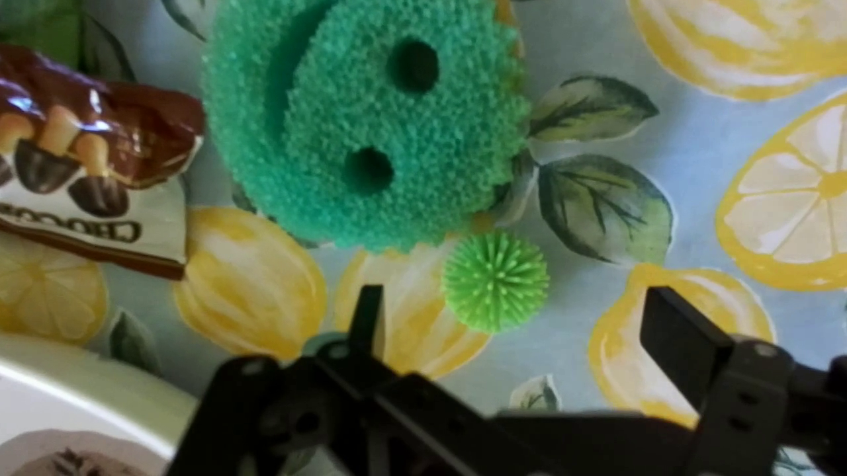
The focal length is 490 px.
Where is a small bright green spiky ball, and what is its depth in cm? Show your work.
Position in the image: (495, 282)
Endpoints: (444, 293), (546, 268)
Apparent size = √((546 − 444)² + (293 − 268)²) = 105 px
Actual size ≈ 3.8 cm
Depth = focal length × actual size / apparent size = 490 × 3.8 / 105 = 17.7 cm
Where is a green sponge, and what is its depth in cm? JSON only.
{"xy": [398, 119], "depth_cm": 14.2}
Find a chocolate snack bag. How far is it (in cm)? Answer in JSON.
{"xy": [92, 166], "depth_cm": 17.6}
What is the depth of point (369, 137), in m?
0.146
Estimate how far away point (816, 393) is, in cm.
11.1
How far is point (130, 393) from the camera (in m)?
0.168
